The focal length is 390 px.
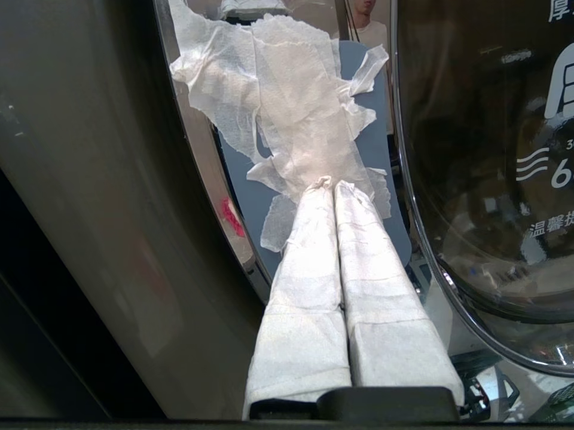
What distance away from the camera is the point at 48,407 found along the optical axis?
0.20 m

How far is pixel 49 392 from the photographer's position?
204mm

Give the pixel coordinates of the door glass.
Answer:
[540, 178]

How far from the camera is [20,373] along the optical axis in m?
0.19

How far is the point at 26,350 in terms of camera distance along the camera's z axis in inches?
7.77
